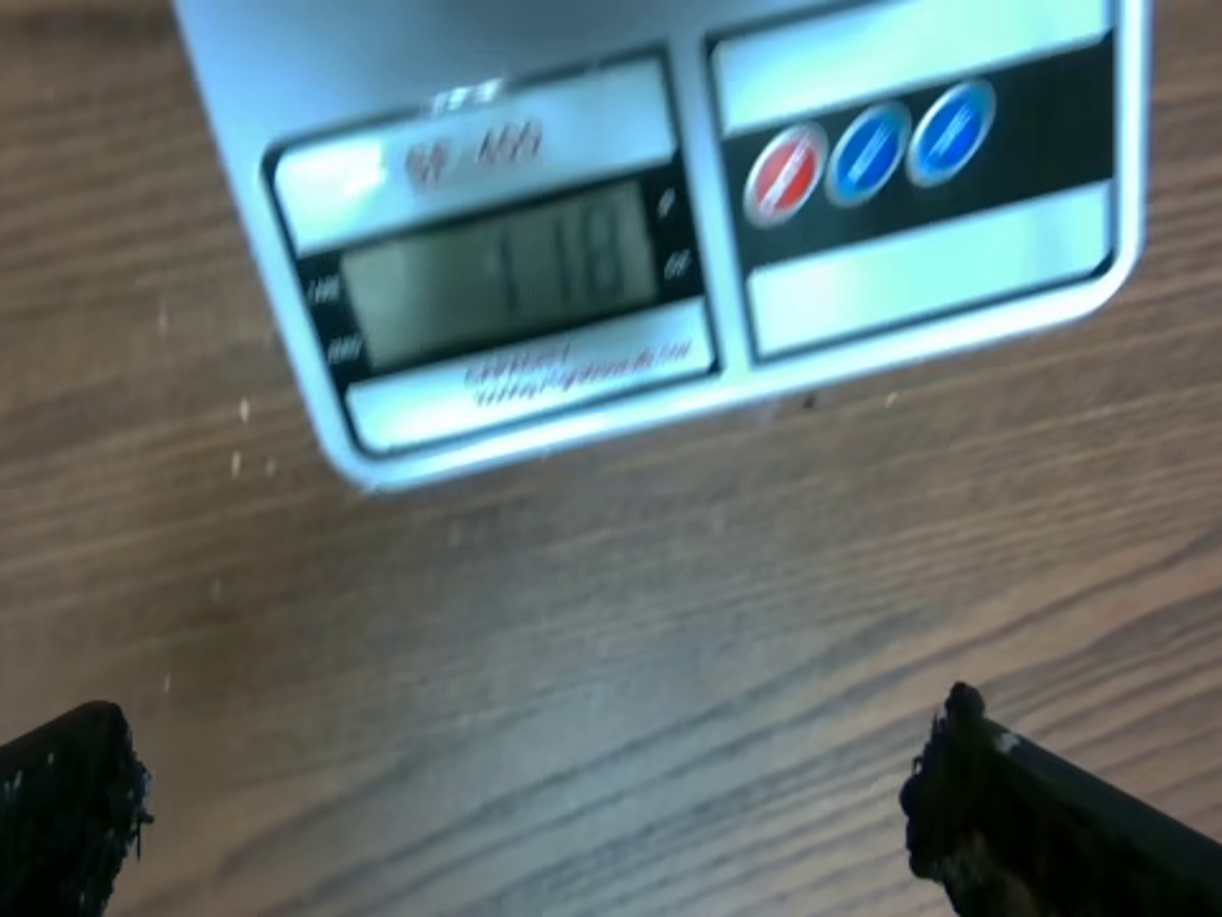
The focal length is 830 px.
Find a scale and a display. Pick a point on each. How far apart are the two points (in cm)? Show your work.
Scale: pixel (625, 215), depth: about 14.1 cm
Display: pixel (505, 278), depth: about 14.3 cm
Gap in the image plane: about 2.3 cm
Depth gap = 14.3 - 14.1 = 0.2 cm
Distance = sqrt(gap in the image plane^2 + depth gap^2) = sqrt(2.3^2 + 0.2^2) = 2.3 cm
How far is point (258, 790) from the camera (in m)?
0.181
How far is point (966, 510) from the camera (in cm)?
17.3
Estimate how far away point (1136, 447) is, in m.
0.172
